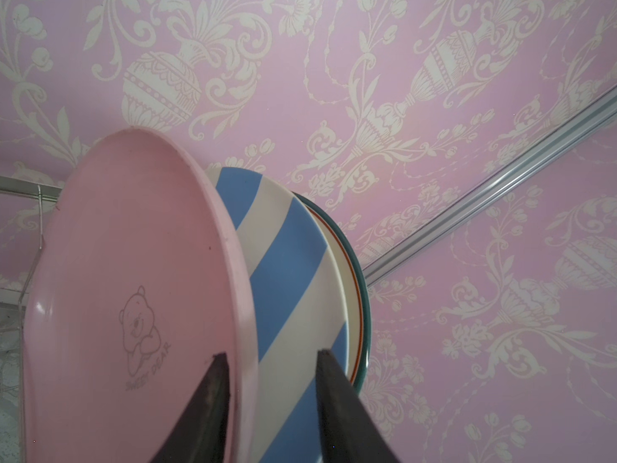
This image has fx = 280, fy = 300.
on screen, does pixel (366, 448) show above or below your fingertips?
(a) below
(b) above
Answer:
a
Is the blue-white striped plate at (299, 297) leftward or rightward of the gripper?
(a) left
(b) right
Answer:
b
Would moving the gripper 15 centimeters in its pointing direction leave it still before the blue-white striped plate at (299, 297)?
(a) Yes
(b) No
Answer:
b
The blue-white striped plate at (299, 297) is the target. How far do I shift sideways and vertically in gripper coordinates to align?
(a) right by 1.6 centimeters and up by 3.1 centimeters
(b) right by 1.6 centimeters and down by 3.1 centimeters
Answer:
b
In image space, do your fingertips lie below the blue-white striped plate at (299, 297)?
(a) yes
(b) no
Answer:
a
